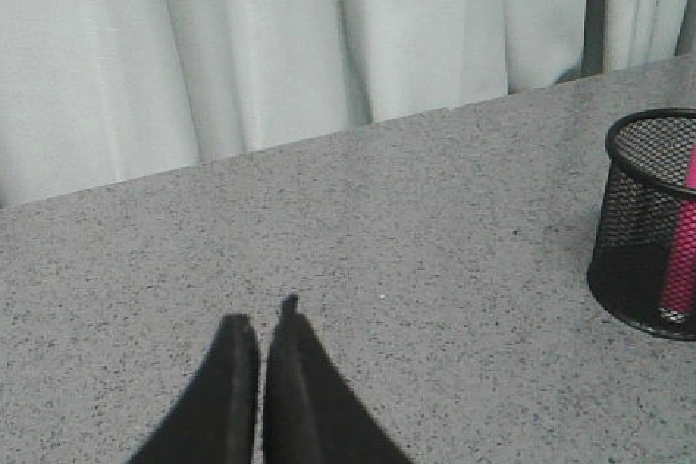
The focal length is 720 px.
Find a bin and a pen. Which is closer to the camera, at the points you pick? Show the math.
Bin: pixel (648, 263), depth ≈ 38.2 cm
Pen: pixel (692, 206), depth ≈ 34.7 cm
Depths: 34.7 < 38.2
Closer to the camera: pen
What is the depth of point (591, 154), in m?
0.553
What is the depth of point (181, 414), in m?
0.081
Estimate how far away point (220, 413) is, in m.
0.082
